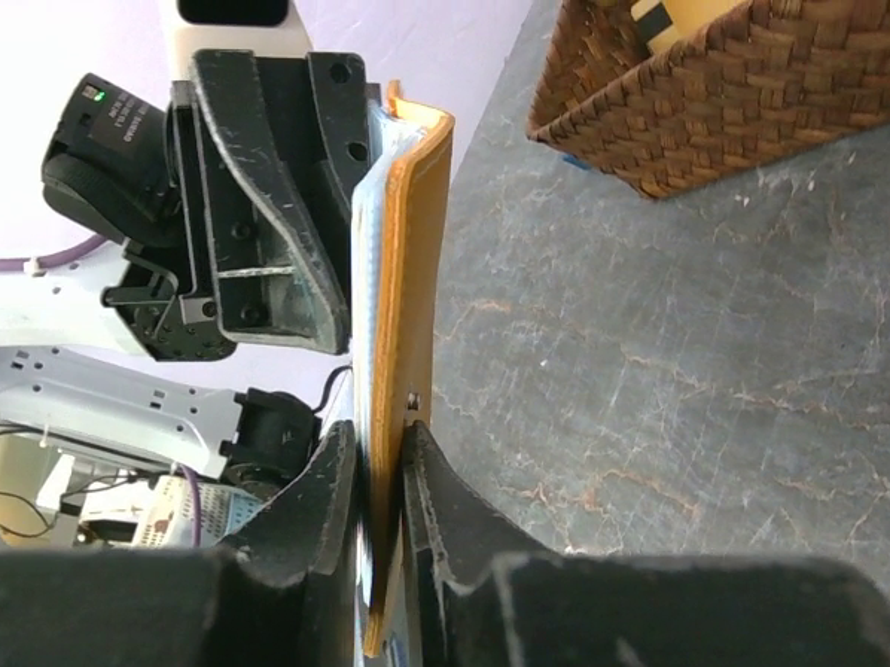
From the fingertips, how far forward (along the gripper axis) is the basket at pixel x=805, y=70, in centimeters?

12.2cm

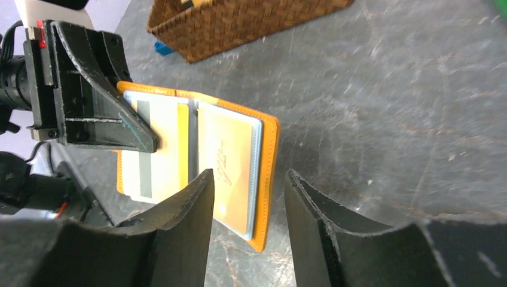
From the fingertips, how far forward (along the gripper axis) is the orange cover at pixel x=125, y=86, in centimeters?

9.2cm

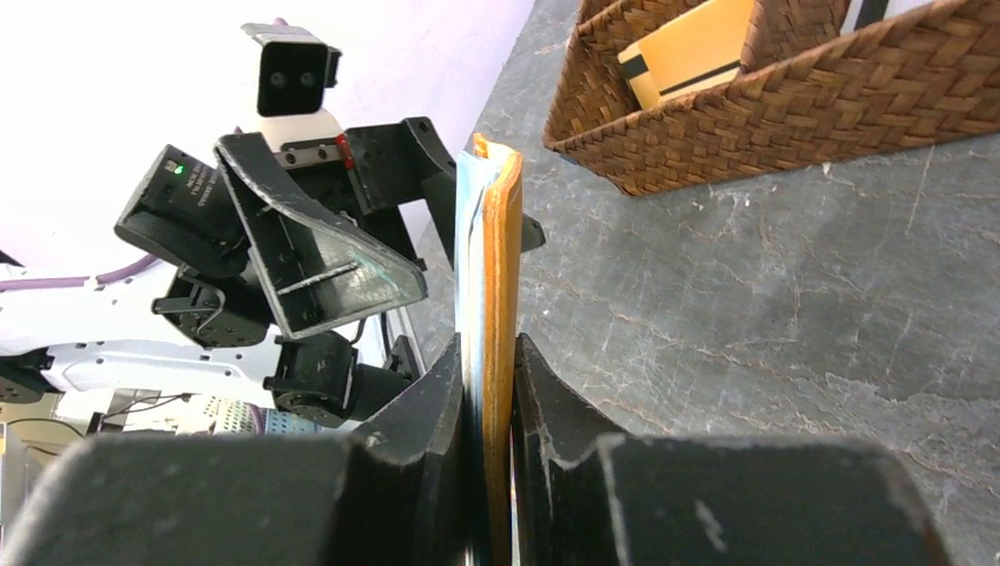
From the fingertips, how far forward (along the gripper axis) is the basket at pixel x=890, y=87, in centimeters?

9.2cm

